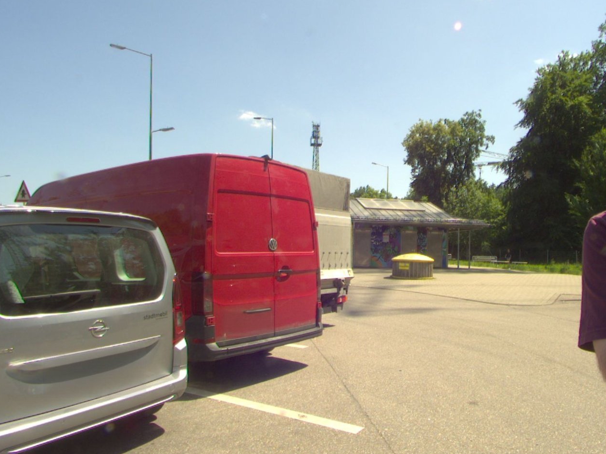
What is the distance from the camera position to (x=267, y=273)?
548 cm

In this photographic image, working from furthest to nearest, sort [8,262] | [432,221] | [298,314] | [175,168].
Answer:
[432,221] → [298,314] → [175,168] → [8,262]

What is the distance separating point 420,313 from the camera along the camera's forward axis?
10891mm

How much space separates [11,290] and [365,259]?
26385 mm

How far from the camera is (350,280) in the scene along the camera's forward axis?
31.1 feet

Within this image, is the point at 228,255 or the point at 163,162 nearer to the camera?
the point at 228,255

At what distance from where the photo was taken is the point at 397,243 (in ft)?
96.2

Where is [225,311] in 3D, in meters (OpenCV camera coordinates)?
(-0.81, 0.85, 5.05)

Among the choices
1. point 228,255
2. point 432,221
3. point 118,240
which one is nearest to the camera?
point 118,240

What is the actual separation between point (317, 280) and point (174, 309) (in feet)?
8.72

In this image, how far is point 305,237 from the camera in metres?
6.07

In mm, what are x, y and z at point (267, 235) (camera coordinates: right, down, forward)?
(-406, 100, 5551)

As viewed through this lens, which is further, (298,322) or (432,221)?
(432,221)

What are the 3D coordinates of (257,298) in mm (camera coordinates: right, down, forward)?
(-506, 777, 5390)

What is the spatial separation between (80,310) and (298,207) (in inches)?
124

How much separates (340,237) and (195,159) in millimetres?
4473

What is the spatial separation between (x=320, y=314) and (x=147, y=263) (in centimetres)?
278

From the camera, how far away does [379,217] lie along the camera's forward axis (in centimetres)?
2753

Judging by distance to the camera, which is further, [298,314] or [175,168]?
[298,314]

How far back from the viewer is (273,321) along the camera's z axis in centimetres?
552

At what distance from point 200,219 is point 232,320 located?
1084 mm

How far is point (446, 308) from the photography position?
11.9 meters

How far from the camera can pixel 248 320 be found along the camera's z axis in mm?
5290
